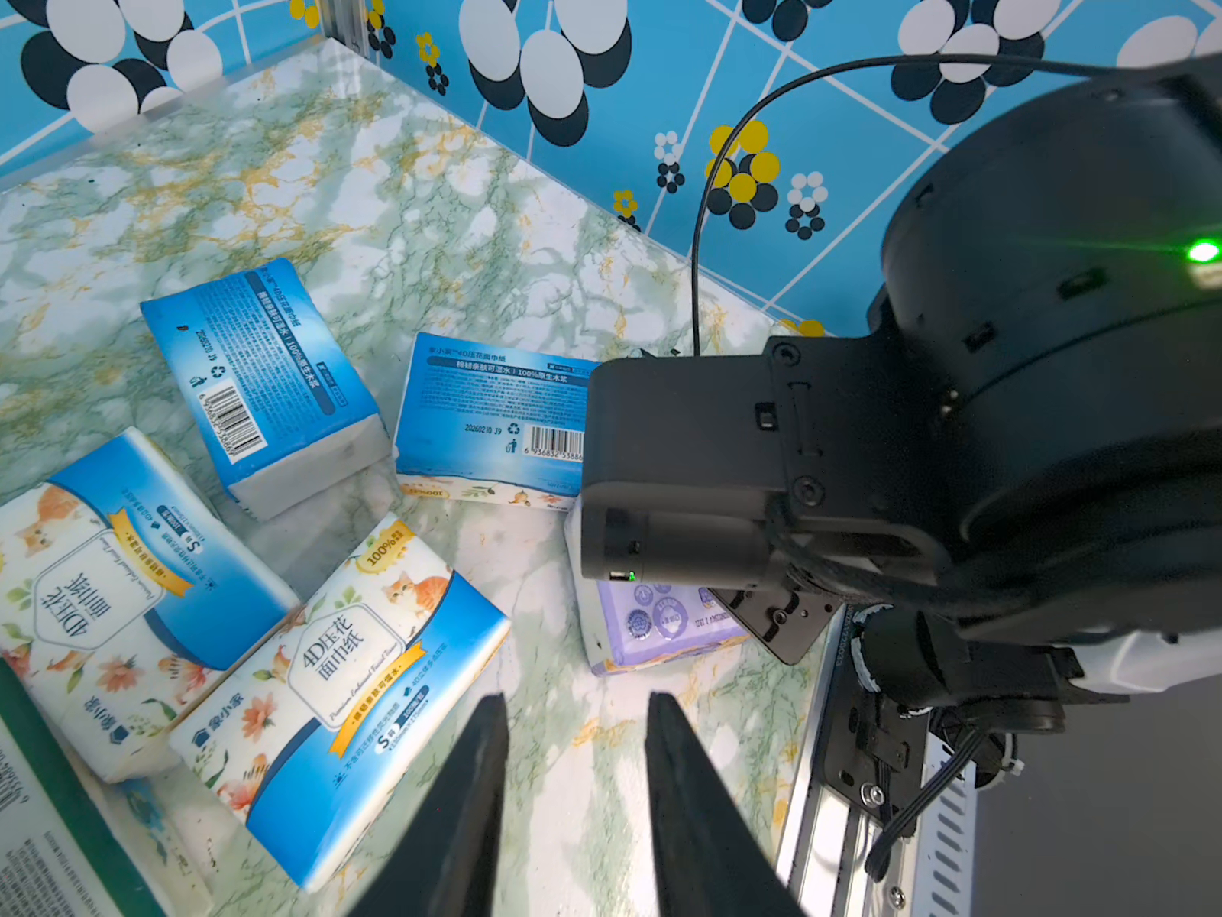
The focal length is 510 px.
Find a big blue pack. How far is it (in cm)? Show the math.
Pixel: (300, 743)
Opposite edges: (280, 630), (412, 761)
Apparent size = sqrt((412 - 280)^2 + (761 - 630)^2) = 186 px
True size ≈ 8.8 cm
Distance from the camera = focal length * true size / apparent size = 510 * 8.8 / 186 = 24.1 cm
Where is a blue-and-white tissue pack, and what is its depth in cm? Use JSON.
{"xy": [279, 399], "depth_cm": 30.3}
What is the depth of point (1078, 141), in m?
0.10
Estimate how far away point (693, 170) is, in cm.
55.0
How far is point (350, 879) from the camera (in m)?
0.27
